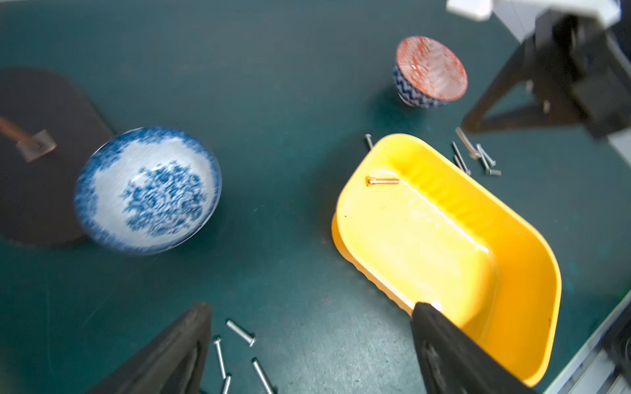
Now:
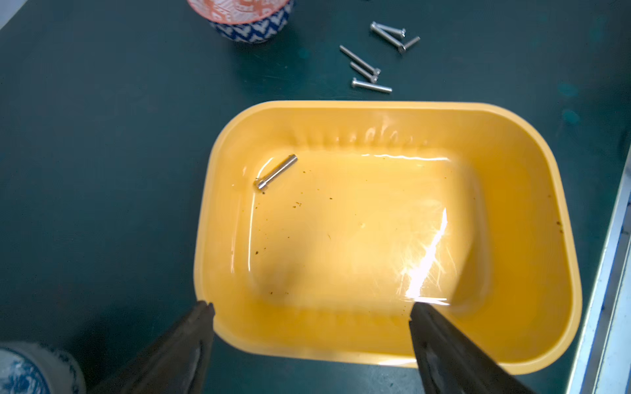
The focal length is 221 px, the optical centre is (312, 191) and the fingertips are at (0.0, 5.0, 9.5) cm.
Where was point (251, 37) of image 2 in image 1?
[414, 100]
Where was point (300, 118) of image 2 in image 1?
[427, 162]
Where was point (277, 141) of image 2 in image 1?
[397, 164]
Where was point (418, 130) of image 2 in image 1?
[483, 220]
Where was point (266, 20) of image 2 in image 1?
[432, 99]
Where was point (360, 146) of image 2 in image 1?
[441, 204]
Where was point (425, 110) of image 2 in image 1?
[502, 210]
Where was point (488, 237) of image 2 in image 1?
[489, 316]
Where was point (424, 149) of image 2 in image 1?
[476, 234]
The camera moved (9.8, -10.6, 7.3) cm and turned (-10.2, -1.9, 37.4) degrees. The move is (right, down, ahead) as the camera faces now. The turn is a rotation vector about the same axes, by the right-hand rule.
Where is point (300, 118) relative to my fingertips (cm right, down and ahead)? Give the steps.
Same point in image 1: (427, 162)
Lens distortion: small
Corrected for the turn = (427, 162) rotated by (10.2, 1.9, -37.4) degrees = (386, 49)
Disparity in x = 386 − 300 = 86 px
Pixels from centre = 386 − 312 = 74 px
Depth = (focal length × move right − pixels from centre × move ahead) ÷ disparity = (221 × 9.8 − 74 × 7.3) ÷ 86 = (2165.8 − 540.2) ÷ 86 = 1625.6 ÷ 86 = 18.9 cm
Right of the camera ≈ -1.0 cm
Down from the camera ≈ -5.9 cm
From the fingertips = (right, down, depth) − fingertips = (-1.0, -5.9, 18.9) − (0.0, 5.0, 9.5) = (-1.0, -10.9, 9.4) cm
Between the fingers? no
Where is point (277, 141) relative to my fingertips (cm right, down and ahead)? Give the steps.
Same point in image 1: (397, 164)
Lens distortion: small
Corrected for the turn = (397, 164) rotated by (10.2, 1.9, -37.4) degrees = (361, 72)
Disparity in x = 361 − 277 = 84 px
Pixels from centre = 361 − 312 = 49 px
Depth = (focal length × move right − pixels from centre × move ahead) ÷ disparity = (221 × 9.8 − 49 × 7.3) ÷ 84 = (2165.8 − 357.7) ÷ 84 = 1808.1 ÷ 84 = 21.5 cm
Right of the camera ≈ -3.4 cm
Down from the camera ≈ -4.5 cm
From the fingertips = (right, down, depth) − fingertips = (-3.4, -4.5, 21.5) − (0.0, 5.0, 9.5) = (-3.4, -9.5, 12.0) cm
Between the fingers? no
